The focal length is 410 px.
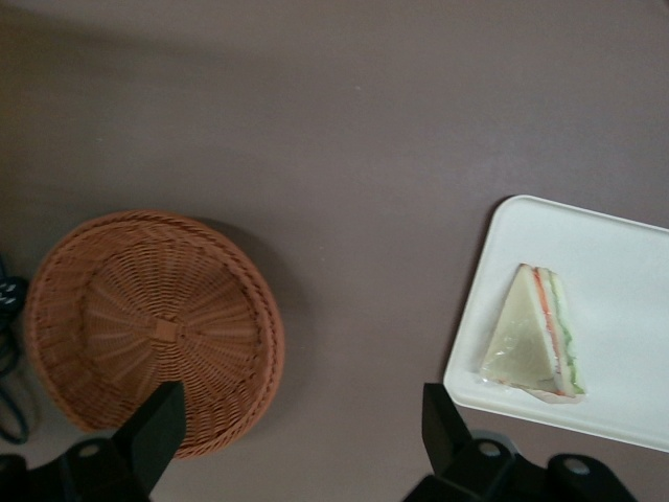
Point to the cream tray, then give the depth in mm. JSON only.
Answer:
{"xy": [617, 272], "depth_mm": 473}

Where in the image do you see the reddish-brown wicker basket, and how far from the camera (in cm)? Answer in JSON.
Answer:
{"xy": [156, 325], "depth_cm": 48.4}

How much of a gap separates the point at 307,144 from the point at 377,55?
0.399ft

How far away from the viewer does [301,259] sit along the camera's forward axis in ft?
1.58

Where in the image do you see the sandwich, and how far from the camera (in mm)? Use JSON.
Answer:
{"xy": [538, 341], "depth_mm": 431}

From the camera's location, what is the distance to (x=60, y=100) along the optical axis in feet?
1.50

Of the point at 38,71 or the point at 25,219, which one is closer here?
the point at 38,71

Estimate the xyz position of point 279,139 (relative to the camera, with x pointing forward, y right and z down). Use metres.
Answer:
(0.457, -0.065, -0.132)

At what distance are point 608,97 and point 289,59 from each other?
1.154ft

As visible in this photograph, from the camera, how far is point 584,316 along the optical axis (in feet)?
1.59

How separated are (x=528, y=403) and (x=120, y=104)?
60.3 cm

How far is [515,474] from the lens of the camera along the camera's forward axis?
9.8 cm

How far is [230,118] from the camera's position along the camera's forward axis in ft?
1.49

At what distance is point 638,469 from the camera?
1.701 feet

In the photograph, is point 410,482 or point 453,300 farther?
point 410,482

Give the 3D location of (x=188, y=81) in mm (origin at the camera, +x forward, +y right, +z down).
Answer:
(449, -165, -195)

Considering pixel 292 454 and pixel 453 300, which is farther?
pixel 292 454

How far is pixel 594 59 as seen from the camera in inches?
17.05

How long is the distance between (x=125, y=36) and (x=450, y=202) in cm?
40.4

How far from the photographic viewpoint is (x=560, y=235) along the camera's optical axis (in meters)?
0.47
